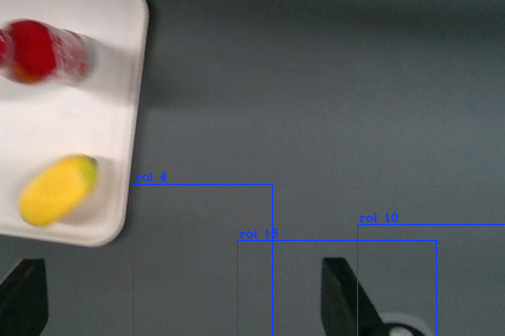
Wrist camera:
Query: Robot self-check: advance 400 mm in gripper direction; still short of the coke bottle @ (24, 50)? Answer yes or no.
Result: no
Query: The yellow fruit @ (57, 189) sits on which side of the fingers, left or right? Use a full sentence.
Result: To bring the tool in line with the yellow fruit @ (57, 189), nudge it left.
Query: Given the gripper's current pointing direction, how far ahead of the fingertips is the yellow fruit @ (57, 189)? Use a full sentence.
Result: Looking down the gripper's axis, the fingertips are behind the yellow fruit @ (57, 189) by 268 mm.
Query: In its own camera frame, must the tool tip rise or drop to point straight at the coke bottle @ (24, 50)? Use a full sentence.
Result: For the fingers to point right at the coke bottle @ (24, 50), the wrist-cam view says move up.
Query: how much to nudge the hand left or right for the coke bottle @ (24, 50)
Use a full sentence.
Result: With respect to the gripper tips, the lateral displacement of the coke bottle @ (24, 50) is 120 mm to the left.
